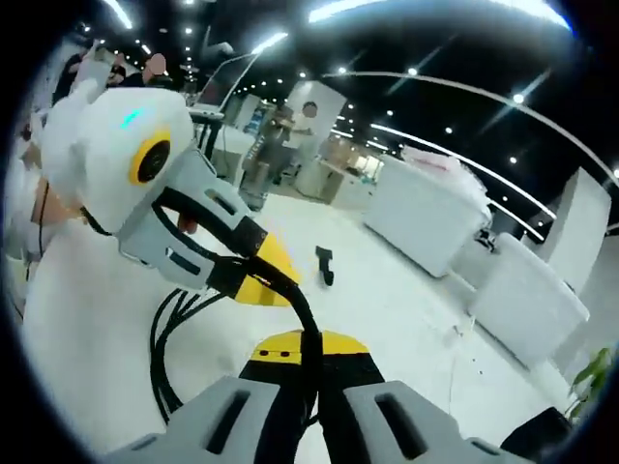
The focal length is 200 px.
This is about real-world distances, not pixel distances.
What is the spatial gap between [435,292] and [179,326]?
571mm

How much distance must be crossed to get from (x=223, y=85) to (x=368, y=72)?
3.59m

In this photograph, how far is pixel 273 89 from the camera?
173.06 inches

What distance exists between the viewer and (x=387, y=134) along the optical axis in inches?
185.89

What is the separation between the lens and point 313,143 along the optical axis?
419.0 cm

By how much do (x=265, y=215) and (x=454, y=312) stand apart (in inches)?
21.13

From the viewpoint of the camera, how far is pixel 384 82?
3138 millimetres

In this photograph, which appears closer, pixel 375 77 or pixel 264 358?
pixel 264 358

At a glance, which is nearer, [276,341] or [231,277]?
[276,341]

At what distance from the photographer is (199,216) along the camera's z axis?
0.12 m

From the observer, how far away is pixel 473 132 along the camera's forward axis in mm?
2807

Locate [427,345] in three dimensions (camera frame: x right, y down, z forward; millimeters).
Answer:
(179, 187, 266)

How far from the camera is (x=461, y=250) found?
532 mm

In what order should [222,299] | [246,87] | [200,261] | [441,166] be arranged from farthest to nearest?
[246,87] → [441,166] → [222,299] → [200,261]

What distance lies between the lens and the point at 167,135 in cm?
6.5

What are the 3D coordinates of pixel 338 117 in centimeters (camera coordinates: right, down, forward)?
(51.7, -307.1, 482.6)

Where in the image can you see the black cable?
(308, 353)

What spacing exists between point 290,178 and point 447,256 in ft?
13.03
